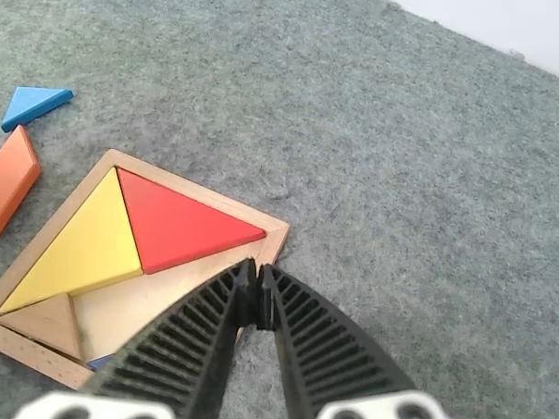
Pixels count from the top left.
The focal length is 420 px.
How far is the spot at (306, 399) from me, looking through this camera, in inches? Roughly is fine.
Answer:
3 in
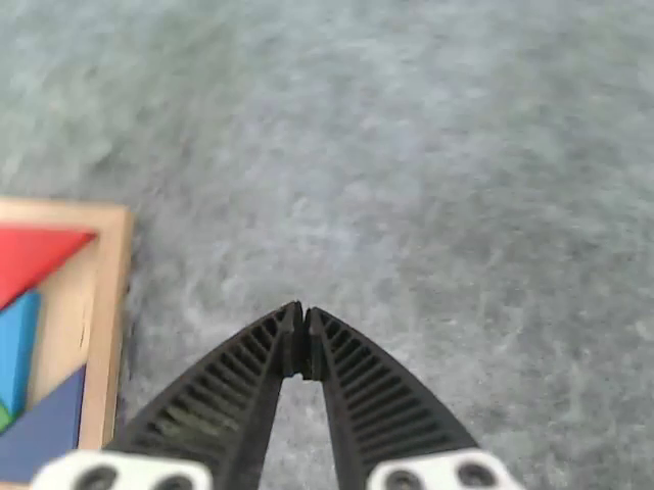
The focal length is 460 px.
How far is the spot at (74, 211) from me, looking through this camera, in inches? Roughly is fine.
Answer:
8 in
